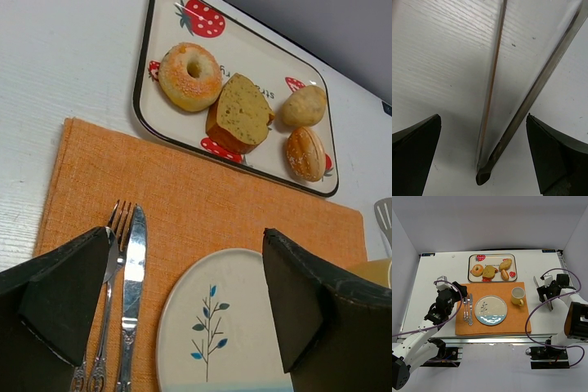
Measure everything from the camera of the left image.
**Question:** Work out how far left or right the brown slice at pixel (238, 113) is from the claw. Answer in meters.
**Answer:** 0.062 meters to the right or so.

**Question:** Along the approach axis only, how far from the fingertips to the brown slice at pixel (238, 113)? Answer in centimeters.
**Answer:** It's 28.3 centimeters.

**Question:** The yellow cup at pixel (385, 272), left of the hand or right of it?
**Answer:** Looks like right.

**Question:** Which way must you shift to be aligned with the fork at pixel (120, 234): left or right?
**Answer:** For the fork at pixel (120, 234), it's left.

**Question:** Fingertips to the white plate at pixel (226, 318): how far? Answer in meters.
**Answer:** Something like 0.224 meters.

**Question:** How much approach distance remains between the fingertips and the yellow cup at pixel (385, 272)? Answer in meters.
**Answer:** Estimated 0.082 meters.

